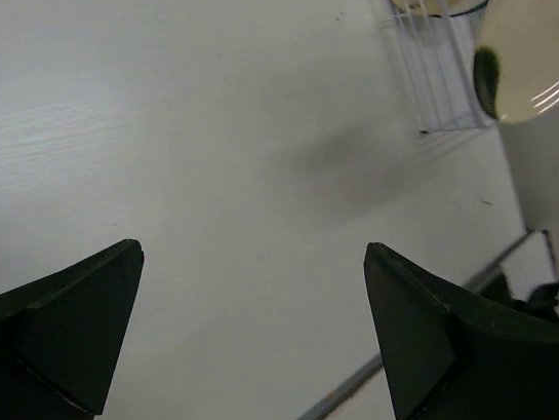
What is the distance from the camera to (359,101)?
0.606 metres

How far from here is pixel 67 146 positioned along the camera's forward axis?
1.203 ft

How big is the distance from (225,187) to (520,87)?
11.96 inches

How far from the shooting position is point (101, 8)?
1.301 ft

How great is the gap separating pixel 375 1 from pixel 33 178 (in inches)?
22.71

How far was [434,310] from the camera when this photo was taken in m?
0.087

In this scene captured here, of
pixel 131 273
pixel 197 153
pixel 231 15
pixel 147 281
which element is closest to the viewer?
pixel 131 273

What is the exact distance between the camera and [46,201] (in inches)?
13.90

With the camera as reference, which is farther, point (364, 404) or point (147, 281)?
point (364, 404)

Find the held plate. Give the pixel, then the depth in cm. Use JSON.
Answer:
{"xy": [534, 46], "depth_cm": 34.4}

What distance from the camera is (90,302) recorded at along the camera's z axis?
108mm

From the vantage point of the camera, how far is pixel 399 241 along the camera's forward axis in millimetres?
629

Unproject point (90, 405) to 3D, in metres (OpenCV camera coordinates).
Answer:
(-0.052, 0.054, 0.109)

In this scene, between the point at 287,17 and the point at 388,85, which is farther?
the point at 388,85

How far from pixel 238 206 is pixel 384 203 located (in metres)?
0.254

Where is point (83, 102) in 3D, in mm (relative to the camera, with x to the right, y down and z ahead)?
(-189, -104, 379)

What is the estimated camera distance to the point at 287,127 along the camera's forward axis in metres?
0.522

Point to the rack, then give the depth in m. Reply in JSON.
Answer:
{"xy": [447, 88], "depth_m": 0.750}
